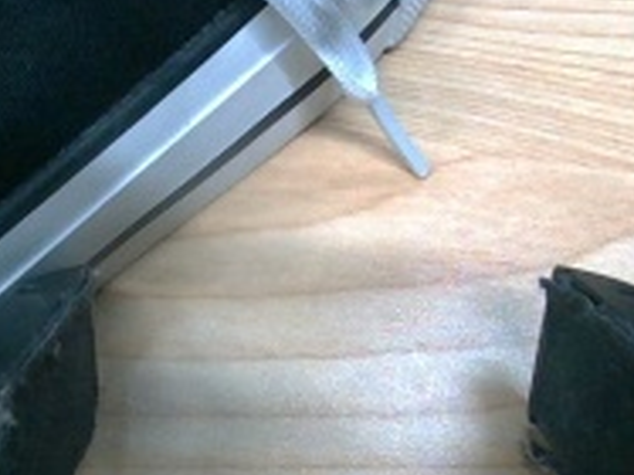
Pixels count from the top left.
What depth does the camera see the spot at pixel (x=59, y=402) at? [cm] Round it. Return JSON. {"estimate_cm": 7}
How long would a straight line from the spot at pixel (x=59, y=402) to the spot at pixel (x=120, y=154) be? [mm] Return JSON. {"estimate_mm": 36}
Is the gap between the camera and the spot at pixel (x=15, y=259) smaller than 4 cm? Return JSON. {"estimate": false}
